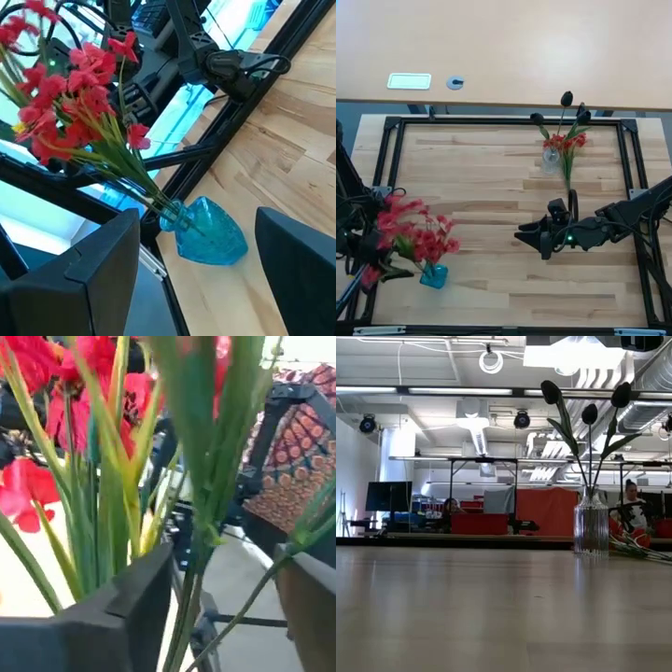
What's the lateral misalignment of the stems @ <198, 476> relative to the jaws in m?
0.011 m left to line up with the stems @ <198, 476>.
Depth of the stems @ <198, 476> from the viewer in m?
Maybe 0.097 m.
